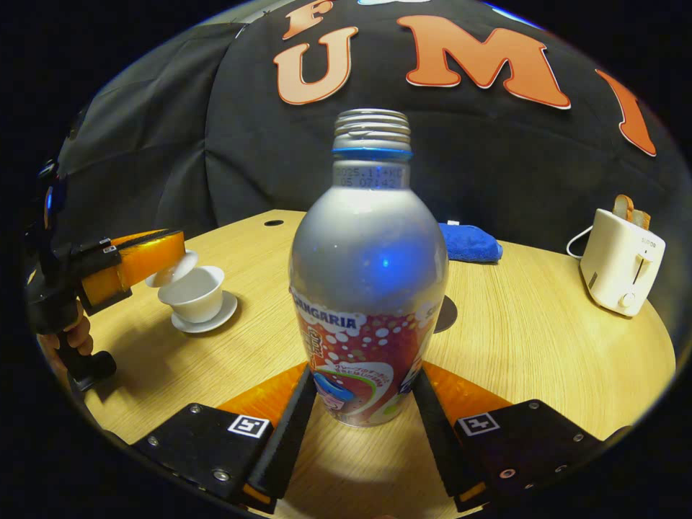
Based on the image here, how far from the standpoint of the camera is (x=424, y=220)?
79mm

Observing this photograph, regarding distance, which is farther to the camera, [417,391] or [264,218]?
[264,218]

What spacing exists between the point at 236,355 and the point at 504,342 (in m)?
0.292

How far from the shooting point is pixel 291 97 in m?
0.523

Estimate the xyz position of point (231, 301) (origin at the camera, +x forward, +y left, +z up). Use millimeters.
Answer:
(277, 153, -62)

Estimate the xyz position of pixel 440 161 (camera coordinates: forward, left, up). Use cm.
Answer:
(43.2, -20.2, 24.4)

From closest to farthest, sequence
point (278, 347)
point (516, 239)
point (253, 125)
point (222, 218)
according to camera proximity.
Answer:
point (278, 347) < point (516, 239) < point (253, 125) < point (222, 218)

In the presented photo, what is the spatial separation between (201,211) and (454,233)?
2.955ft

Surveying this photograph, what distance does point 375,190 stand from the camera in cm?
7.6

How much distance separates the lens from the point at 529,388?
0.431 feet

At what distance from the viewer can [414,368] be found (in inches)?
3.99

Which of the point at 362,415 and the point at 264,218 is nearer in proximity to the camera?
the point at 362,415

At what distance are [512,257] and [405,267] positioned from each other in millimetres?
457

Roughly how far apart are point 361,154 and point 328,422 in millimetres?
200

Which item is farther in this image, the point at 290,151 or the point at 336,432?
the point at 290,151

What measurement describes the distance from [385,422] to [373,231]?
0.160 m

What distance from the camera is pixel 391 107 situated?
40.9 centimetres

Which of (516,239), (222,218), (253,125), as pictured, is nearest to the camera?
(516,239)

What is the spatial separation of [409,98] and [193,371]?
2.108 ft

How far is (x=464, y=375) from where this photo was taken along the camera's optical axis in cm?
16.9

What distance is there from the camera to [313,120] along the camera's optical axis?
1.814 feet

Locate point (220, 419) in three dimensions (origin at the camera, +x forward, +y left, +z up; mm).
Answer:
(63, 54, -74)

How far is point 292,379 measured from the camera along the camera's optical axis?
4.70 inches
